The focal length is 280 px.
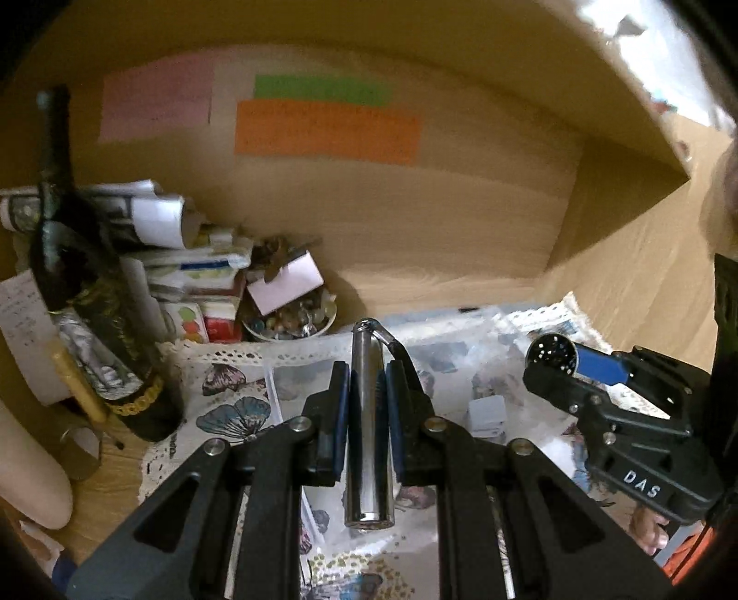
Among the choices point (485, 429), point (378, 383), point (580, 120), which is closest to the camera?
point (378, 383)

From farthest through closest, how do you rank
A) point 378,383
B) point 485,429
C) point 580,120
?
1. point 580,120
2. point 485,429
3. point 378,383

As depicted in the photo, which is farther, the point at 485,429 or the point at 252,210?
the point at 252,210

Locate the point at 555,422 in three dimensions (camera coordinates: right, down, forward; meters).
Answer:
(0.218, 0.145, 0.256)

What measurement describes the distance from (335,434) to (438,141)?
331mm

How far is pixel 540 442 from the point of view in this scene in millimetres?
235

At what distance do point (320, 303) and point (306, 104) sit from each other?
0.218m

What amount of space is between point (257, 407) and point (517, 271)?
0.455 m

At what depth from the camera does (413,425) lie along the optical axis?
80mm

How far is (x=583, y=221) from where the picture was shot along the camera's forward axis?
14.69 inches

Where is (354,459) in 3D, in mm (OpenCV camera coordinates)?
(-5, 56, 87)

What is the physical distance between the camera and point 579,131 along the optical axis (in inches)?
12.24

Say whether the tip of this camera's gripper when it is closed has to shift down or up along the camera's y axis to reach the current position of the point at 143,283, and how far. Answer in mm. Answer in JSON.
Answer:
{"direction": "up", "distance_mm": 46}

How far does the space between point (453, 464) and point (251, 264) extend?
0.824ft

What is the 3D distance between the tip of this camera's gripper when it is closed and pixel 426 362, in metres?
0.208

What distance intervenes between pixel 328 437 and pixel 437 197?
1.087ft

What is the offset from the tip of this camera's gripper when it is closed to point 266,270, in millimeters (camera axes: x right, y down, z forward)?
(-92, -60, 114)

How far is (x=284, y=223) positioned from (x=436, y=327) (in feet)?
0.757

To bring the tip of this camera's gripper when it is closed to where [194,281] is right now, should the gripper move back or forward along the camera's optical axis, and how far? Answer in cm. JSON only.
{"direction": "forward", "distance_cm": 6.4}

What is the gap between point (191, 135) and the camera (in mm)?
218

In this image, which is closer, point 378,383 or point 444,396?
point 378,383

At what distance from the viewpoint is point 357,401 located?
0.348ft

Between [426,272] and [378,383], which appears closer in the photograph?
[378,383]

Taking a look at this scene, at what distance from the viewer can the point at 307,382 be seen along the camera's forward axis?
0.906 feet

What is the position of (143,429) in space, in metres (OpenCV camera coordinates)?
(-0.198, 0.115, 0.170)

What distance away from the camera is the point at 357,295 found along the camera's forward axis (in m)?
0.393

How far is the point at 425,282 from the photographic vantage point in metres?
0.415
